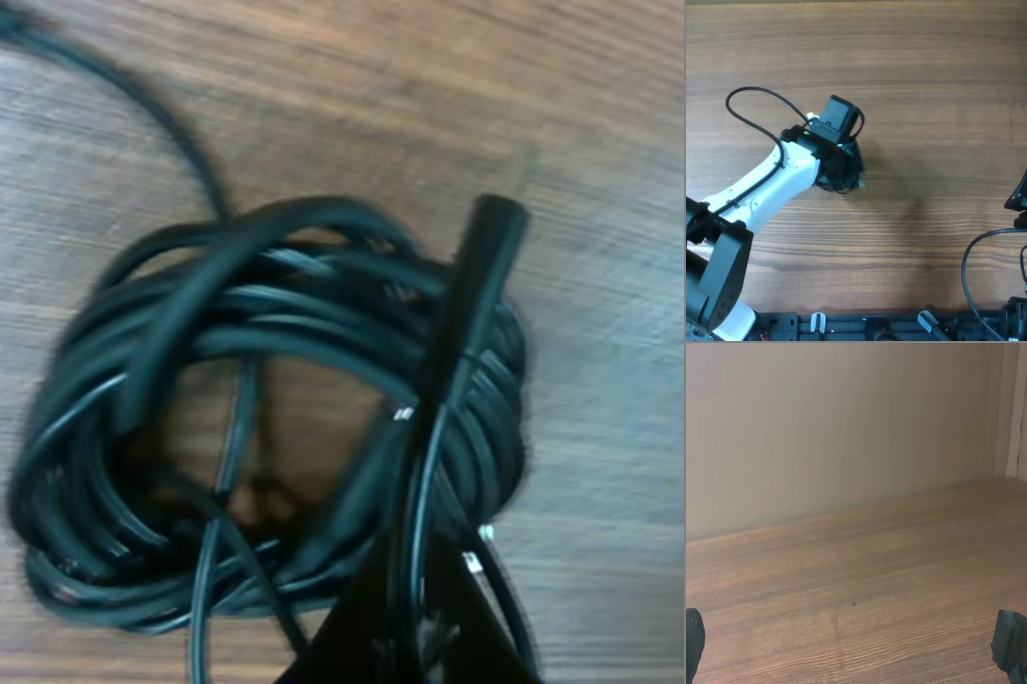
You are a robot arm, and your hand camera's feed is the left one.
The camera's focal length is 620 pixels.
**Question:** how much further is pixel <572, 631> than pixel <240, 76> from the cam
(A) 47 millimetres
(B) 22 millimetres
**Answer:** (A)

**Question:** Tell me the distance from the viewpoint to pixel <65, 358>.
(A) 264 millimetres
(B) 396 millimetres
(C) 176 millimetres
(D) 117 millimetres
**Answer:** (D)

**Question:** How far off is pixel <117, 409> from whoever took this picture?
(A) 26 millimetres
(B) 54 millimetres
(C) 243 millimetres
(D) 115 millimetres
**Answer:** (D)

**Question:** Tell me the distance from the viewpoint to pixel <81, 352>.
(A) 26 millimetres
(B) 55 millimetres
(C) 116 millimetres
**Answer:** (C)

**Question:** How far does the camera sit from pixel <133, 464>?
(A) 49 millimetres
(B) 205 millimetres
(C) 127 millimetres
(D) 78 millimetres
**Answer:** (C)

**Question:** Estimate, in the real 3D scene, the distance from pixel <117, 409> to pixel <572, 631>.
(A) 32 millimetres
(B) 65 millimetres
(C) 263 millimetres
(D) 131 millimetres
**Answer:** (D)

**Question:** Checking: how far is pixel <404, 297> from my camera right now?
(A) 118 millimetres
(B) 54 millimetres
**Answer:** (A)

